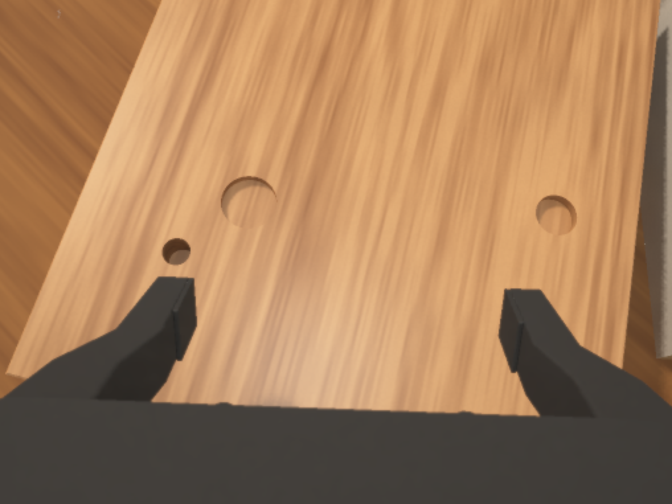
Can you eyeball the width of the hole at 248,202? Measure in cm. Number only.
1.6
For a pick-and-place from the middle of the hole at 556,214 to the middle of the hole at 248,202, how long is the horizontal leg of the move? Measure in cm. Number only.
9.3
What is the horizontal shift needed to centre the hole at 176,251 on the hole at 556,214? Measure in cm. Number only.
11.3
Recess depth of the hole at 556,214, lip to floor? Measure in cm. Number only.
0.4
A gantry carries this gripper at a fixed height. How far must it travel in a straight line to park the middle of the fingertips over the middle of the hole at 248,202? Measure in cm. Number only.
4.5
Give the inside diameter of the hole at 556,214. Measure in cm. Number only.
1.3
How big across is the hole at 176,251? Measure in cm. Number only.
0.8
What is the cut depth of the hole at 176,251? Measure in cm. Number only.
1.2
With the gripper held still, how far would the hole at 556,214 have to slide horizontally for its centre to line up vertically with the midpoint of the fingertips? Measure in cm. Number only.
7.6
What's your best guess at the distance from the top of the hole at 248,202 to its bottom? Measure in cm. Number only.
0.3
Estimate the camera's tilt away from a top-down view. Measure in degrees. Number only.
16
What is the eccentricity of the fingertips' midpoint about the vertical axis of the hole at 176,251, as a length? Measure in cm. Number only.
5.0
